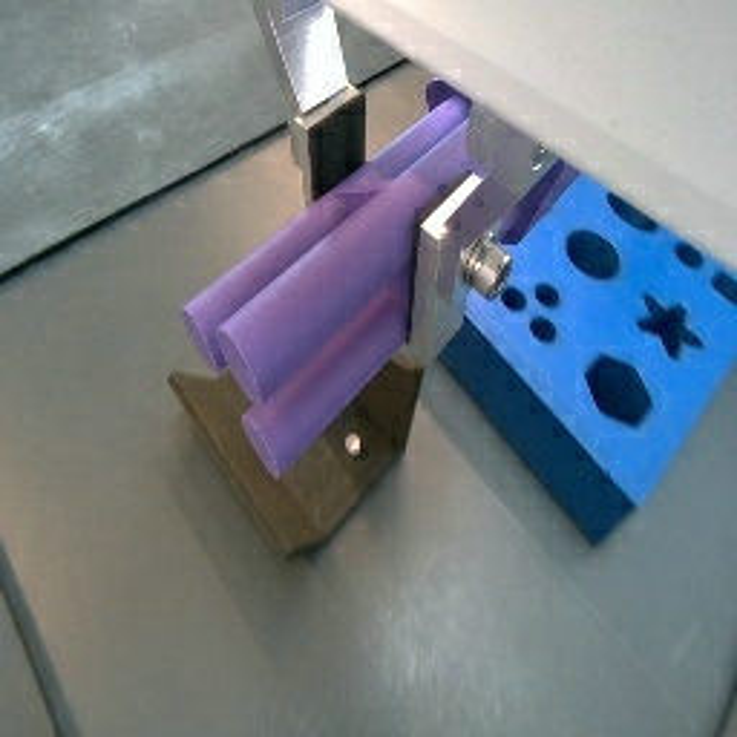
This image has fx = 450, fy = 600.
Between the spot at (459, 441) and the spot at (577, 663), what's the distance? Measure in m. approximately 0.12 m
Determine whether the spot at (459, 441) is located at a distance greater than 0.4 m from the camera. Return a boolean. false
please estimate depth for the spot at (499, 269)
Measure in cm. approximately 11 cm
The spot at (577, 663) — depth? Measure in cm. approximately 26 cm
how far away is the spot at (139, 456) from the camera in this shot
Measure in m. approximately 0.30 m
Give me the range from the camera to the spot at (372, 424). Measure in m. approximately 0.31 m
